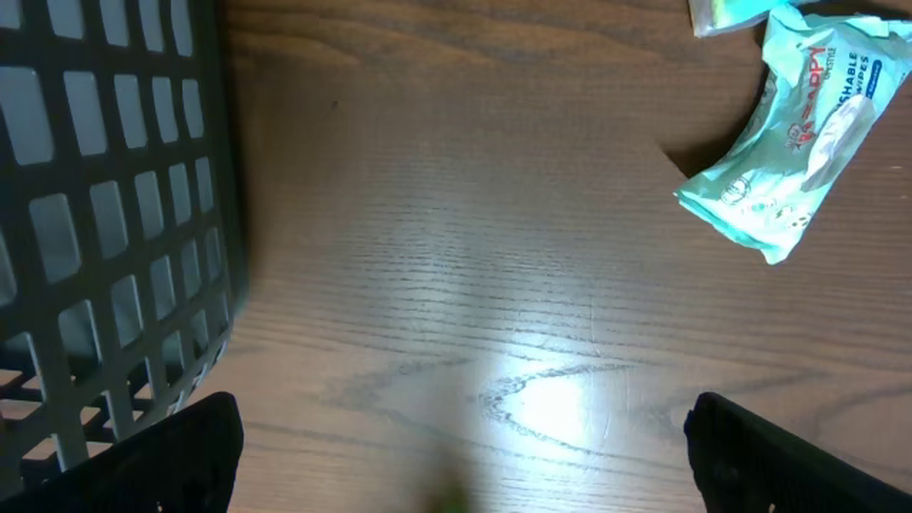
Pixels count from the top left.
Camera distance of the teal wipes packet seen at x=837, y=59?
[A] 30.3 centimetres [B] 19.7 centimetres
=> [B] 19.7 centimetres
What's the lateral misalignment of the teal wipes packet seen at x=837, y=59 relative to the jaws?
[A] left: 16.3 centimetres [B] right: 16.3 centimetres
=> [B] right: 16.3 centimetres
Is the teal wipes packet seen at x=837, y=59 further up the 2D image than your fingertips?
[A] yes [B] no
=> [A] yes
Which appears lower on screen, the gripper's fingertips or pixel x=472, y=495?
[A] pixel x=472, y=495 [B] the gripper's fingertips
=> [A] pixel x=472, y=495
